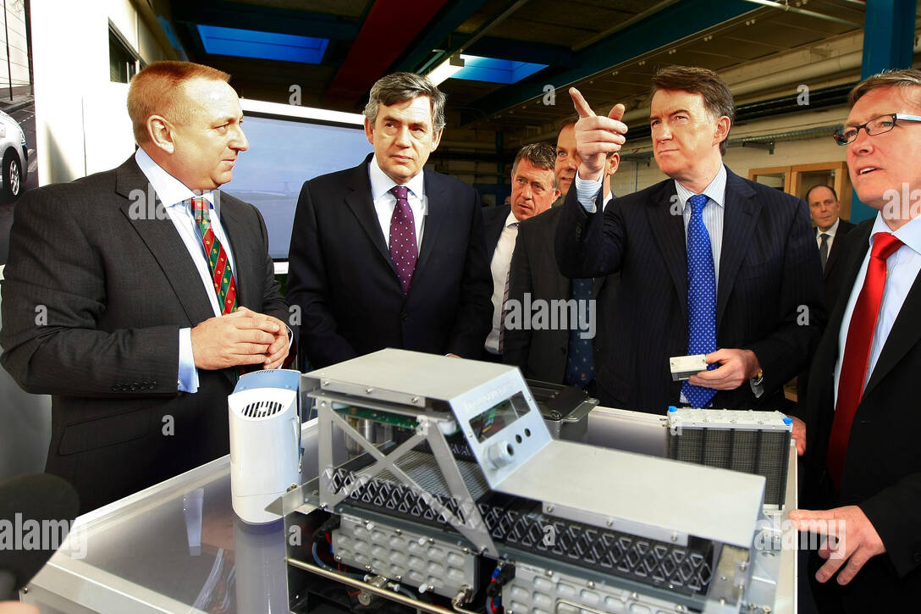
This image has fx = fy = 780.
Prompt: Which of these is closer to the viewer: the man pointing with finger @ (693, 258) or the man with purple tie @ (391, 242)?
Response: the man pointing with finger

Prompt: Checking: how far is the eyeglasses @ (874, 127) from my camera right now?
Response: 1.33 meters

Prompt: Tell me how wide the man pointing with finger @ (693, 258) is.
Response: 0.55 meters

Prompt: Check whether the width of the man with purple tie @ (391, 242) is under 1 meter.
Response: yes

